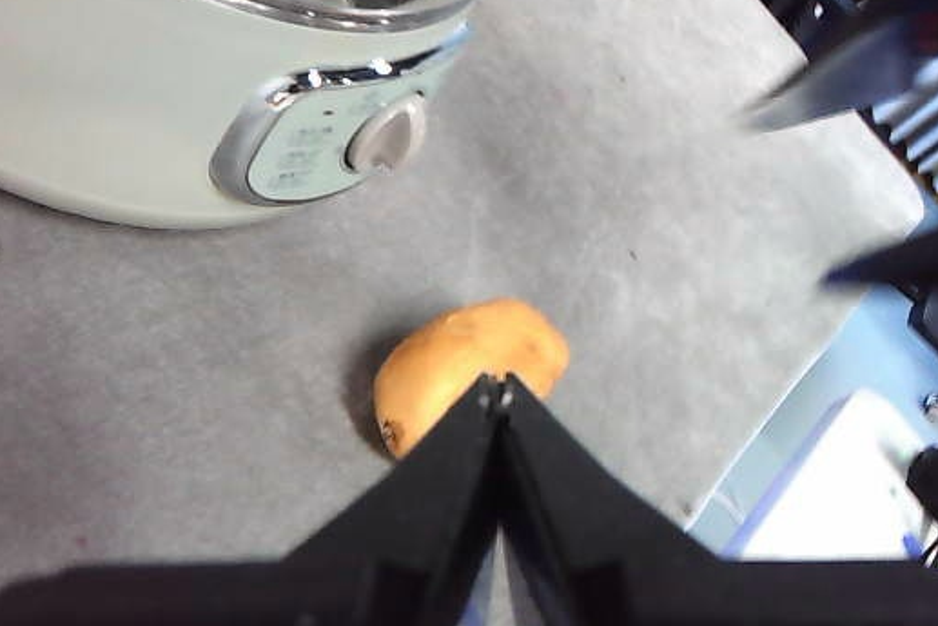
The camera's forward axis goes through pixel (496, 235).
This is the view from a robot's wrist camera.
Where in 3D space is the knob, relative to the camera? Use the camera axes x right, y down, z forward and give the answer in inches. (-1.6, -1.5, 12.5)
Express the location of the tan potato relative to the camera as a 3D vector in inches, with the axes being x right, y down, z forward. (0.0, 1.8, 14.1)
